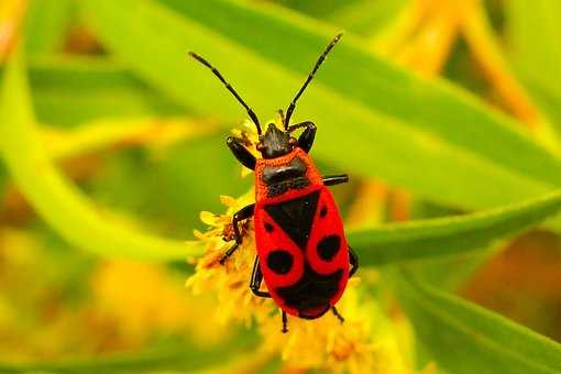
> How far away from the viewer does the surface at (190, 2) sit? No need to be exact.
9 centimeters or so.
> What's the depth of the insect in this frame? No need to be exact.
I'd estimate 7 centimeters.
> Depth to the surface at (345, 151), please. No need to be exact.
The surface at (345, 151) sits about 8 centimeters away.
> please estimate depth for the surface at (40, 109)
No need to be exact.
It's 10 centimeters away.
